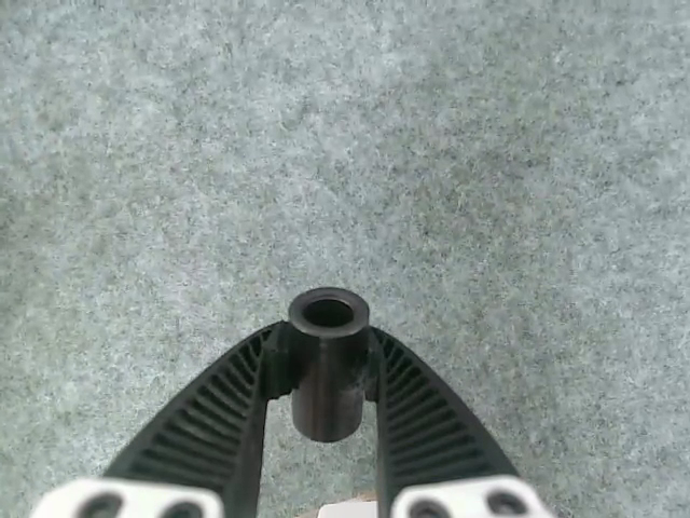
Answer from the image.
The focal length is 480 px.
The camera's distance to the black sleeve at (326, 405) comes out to 12cm.
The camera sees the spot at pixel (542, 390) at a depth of 22cm.
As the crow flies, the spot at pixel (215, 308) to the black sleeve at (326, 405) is 12cm.
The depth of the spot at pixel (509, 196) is 23cm.
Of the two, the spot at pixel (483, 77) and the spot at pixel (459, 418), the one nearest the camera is the spot at pixel (459, 418).
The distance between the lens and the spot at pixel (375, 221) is 23cm.
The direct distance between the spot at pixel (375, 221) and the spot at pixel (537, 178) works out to 8cm.
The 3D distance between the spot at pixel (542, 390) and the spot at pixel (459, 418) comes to 14cm.
